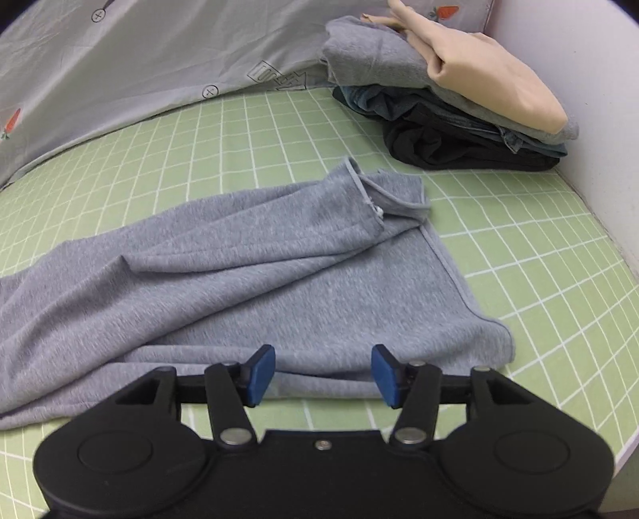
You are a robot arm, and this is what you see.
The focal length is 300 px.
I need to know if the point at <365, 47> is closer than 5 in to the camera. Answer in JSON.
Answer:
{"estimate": false}
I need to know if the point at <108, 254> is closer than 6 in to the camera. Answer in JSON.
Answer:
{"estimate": false}
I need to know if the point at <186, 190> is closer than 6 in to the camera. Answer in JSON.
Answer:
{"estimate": false}
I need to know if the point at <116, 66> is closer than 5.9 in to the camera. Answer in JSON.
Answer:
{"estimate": false}
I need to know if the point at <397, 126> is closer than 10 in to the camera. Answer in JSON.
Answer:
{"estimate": false}
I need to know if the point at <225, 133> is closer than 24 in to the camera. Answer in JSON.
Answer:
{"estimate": true}
